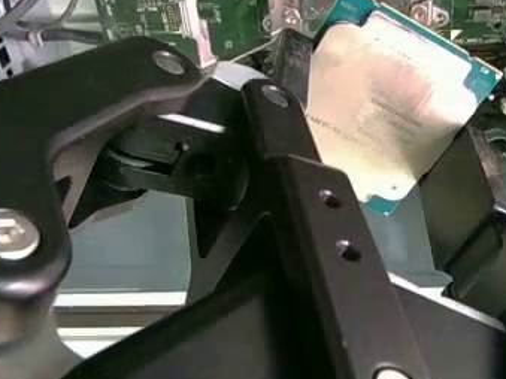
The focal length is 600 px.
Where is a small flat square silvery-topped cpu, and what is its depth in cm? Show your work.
Location: (396, 112)
Edge pixels: (310, 62), (447, 147)
Size in the image = √((447 − 310)² + (147 − 62)²) = 161 px
True size ≈ 4.2 cm
Depth = focal length × true size / size in the image = 600 × 4.2 / 161 = 15.7 cm
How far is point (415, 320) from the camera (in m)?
0.083
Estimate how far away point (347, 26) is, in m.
0.134
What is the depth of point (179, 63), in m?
0.106
